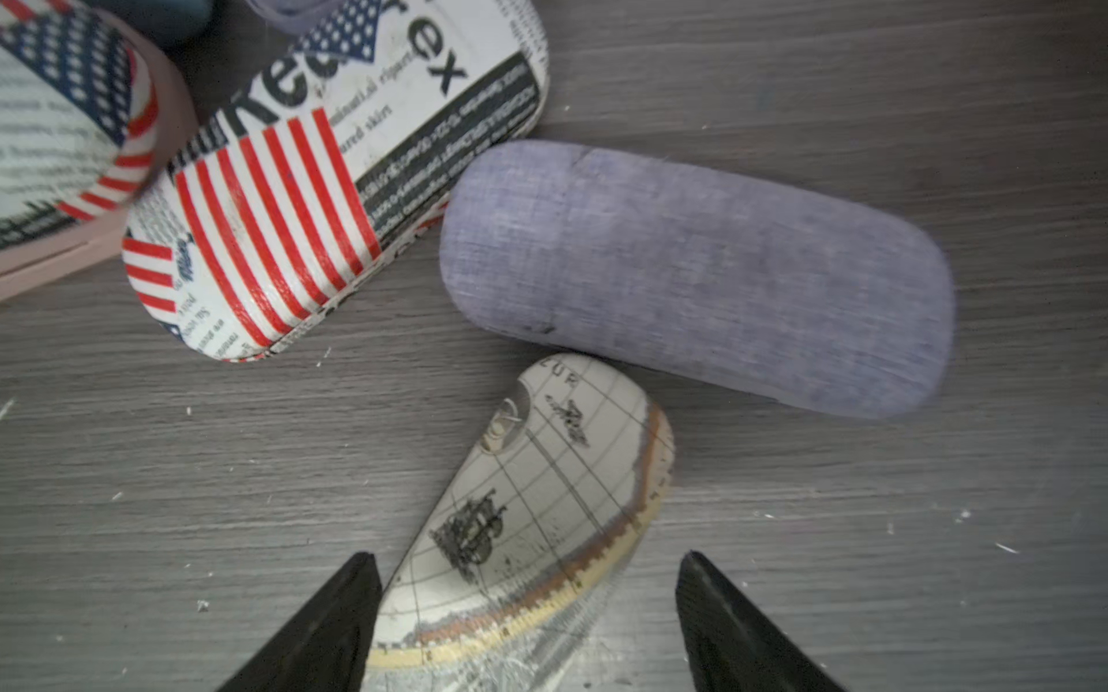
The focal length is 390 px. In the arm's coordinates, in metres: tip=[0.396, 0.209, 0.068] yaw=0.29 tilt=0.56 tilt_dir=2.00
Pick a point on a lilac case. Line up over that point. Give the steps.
Lilac case: at (695, 277)
Going straight down, the gripper lands at: (542, 533)
Offset right in the picture ≈ 0.045 m
Offset up in the picture ≈ 0.072 m
Picture right, in the arm's axes = (cos(yaw), sin(yaw)) = (cos(0.29), sin(0.29)) = (0.958, 0.286)
Picture up, in the arm's axes = (-sin(yaw), cos(yaw)) = (-0.286, 0.958)
Move = offset right × picture right + offset up × picture up = 0.045 × (0.958, 0.286) + 0.072 × (-0.286, 0.958) = (0.023, 0.082) m
New position = tip + move = (0.396, 0.209) + (0.023, 0.082) = (0.419, 0.291) m
Distance to move = √(0.023² + 0.082²) = 0.085 m
Already lined up (within 0.02 m)? 0.085 ≥ 0.02, so no
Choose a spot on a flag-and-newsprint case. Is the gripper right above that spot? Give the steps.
Flag-and-newsprint case: at (299, 198)
Going straight down, the gripper lands at: (542, 533)
Offset right in the picture ≈ -0.079 m
Offset up in the picture ≈ 0.097 m
Picture right, in the arm's axes = (cos(yaw), sin(yaw)) = (cos(0.29), sin(0.29)) = (0.958, 0.286)
Picture up, in the arm's axes = (-sin(yaw), cos(yaw)) = (-0.286, 0.958)
Move = offset right × picture right + offset up × picture up = -0.079 × (0.958, 0.286) + 0.097 × (-0.286, 0.958) = (-0.103, 0.070) m
New position = tip + move = (0.396, 0.209) + (-0.103, 0.070) = (0.293, 0.279) m
Distance to move = √((-0.103)² + 0.070²) = 0.125 m
Lined up (within 0.02 m)? 0.125 ≥ 0.02, so no
